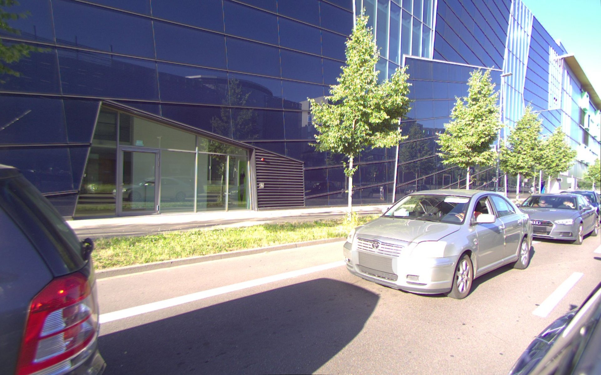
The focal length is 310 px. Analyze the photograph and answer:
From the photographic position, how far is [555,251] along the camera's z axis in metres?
7.40

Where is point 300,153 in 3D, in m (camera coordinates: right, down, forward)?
(0.19, -1.38, 14.90)

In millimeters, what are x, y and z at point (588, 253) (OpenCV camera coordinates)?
(6764, 1554, 7188)

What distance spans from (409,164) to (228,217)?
1463 centimetres

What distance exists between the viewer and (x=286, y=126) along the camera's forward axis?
14.3 meters

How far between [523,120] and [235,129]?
2278 cm

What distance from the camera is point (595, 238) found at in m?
9.38

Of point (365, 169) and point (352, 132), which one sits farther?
point (365, 169)

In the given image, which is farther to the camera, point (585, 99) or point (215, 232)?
point (585, 99)

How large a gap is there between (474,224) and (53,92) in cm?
1084

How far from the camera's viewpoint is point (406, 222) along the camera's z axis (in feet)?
15.1

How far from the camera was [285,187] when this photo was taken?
47.3ft

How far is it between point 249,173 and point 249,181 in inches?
13.3

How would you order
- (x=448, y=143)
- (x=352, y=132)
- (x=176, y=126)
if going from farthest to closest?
1. (x=448, y=143)
2. (x=176, y=126)
3. (x=352, y=132)

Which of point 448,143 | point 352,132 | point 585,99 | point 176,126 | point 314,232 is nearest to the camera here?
point 314,232

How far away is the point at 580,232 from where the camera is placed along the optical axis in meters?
8.43

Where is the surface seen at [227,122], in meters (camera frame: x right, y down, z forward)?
(-2.74, -2.36, 12.36)

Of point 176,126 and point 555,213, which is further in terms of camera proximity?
point 176,126

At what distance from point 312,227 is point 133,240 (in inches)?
194

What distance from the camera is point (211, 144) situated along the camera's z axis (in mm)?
17423

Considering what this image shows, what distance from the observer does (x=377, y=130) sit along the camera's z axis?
1080 cm

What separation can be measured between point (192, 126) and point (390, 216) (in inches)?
340

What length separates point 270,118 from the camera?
13.7 metres
